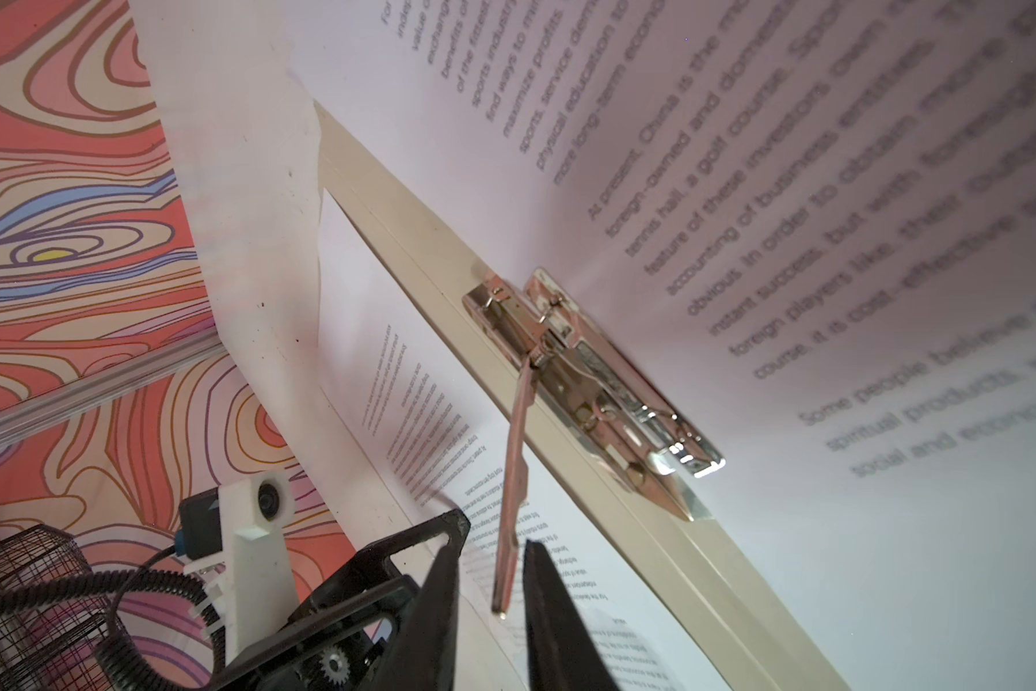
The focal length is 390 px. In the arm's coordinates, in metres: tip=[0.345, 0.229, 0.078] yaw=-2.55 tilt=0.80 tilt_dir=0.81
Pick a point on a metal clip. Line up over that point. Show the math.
Metal clip: at (601, 370)
Where the gripper would land: (607, 431)
Error right in the picture ≈ -0.007 m
Error up in the picture ≈ 0.019 m
Picture right, in the arm's axes = (cos(yaw), sin(yaw)) = (cos(-2.55), sin(-2.55)) = (-0.830, -0.558)
Picture up, in the arm's axes = (-sin(yaw), cos(yaw)) = (0.558, -0.830)
Move = error right * picture right + error up * picture up = -0.007 * (-0.830, -0.558) + 0.019 * (0.558, -0.830) = (0.016, -0.012) m
Goal = tip + move = (0.345, 0.229) + (0.016, -0.012) = (0.361, 0.217) m
Length of the move = sqrt(0.016^2 + (-0.012)^2) = 0.02000 m
Lined up before the move (within 0.02 m)? 0.02000 >= 0.02, so no
